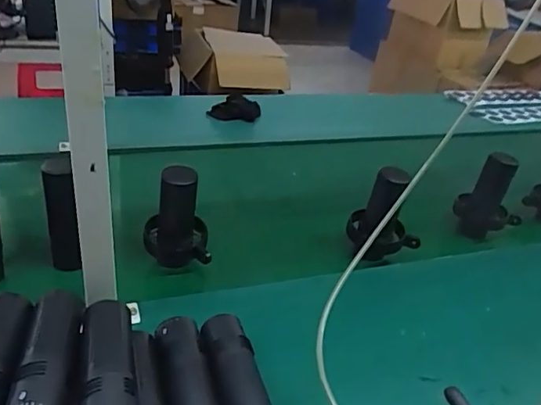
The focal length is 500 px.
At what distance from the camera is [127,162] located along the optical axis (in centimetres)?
120.1

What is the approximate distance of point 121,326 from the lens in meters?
0.589

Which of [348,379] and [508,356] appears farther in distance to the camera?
[508,356]

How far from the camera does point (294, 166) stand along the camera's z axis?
1.357 metres

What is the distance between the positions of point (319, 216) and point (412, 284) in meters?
0.224

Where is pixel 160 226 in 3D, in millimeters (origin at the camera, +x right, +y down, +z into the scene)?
(-175, 38, 798)

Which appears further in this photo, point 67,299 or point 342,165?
point 342,165

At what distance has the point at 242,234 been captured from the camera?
984 mm

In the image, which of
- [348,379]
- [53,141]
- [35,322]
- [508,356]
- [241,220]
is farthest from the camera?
[53,141]

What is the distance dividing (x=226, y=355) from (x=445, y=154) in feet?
4.238

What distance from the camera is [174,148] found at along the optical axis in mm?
1169

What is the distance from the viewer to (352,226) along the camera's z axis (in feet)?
2.955

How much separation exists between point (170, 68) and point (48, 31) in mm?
913

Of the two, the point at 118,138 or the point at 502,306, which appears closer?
the point at 502,306

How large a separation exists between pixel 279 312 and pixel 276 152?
0.598 m

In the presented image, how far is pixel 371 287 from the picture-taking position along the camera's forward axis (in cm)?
81.3

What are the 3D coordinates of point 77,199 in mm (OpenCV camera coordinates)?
(-221, -3, 566)

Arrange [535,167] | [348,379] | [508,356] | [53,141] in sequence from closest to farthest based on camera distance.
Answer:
[348,379] < [508,356] < [53,141] < [535,167]

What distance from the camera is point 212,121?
134.8 cm

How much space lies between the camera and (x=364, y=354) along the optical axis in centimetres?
68.3

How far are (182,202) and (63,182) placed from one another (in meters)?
0.172

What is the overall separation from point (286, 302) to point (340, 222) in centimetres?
20.2

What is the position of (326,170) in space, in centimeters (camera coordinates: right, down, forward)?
(15.5, -9.1, 140.1)
